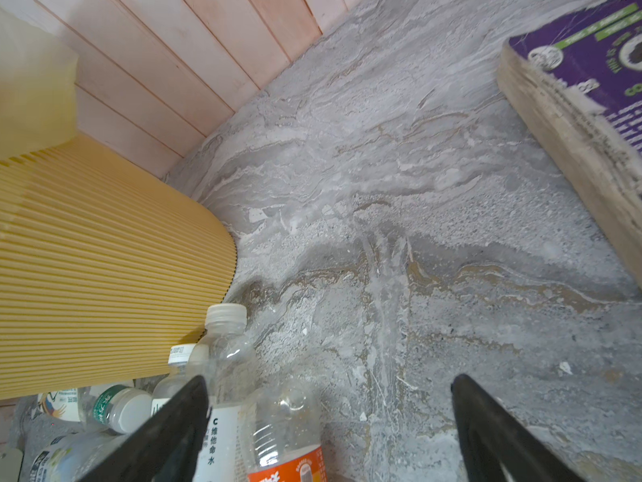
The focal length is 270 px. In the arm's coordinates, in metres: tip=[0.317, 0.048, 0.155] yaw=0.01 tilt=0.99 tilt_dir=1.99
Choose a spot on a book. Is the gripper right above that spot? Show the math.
Book: at (616, 81)
Spot straight below the gripper: (421, 373)
Offset right in the picture ≈ 0.157 m
Offset up in the picture ≈ 0.164 m
Picture right, in the arm's axes = (cos(yaw), sin(yaw)) = (cos(0.01), sin(0.01)) = (1.000, 0.010)
Picture up, in the arm's axes = (-sin(yaw), cos(yaw)) = (-0.010, 1.000)
Move = offset right * picture right + offset up * picture up = 0.157 * (1.000, 0.010) + 0.164 * (-0.010, 1.000) = (0.155, 0.166) m
Goal = tip + move = (0.317, 0.048) + (0.155, 0.166) = (0.472, 0.214) m
Length of the move = sqrt(0.155^2 + 0.166^2) = 0.227 m
Lined up (within 0.02 m)? 0.227 >= 0.02, so no
